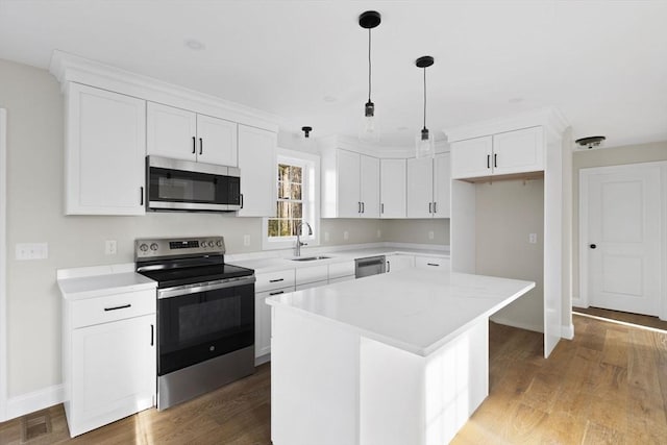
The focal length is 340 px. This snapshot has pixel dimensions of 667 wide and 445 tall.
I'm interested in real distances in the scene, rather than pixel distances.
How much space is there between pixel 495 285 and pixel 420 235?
297cm

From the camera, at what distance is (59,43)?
2064mm

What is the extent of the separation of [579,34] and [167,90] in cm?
283

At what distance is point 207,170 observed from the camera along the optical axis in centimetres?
296

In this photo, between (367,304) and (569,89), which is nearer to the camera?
(367,304)

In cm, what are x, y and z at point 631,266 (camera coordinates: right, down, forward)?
(412, 61, 469)

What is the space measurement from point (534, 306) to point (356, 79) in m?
3.34

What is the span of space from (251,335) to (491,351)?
237 cm

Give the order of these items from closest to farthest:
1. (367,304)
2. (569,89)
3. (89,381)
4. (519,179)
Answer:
(367,304), (89,381), (569,89), (519,179)

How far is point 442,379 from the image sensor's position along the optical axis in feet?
6.07

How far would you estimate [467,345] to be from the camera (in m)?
2.18

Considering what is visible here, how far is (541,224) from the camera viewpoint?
3924 millimetres

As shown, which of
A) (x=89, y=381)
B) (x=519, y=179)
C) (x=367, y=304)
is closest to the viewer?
(x=367, y=304)

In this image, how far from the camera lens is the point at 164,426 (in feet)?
7.17

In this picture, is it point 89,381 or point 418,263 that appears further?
point 418,263

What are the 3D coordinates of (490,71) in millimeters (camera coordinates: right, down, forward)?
(1130, -1089, 2441)

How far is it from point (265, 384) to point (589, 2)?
320 centimetres

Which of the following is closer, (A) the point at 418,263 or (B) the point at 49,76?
(B) the point at 49,76

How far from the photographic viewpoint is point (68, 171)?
2.31 metres

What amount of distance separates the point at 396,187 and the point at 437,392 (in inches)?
134

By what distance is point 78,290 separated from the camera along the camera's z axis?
7.00 ft

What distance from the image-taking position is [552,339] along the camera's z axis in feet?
11.4

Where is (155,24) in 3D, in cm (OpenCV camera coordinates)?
(-98, -109, 187)
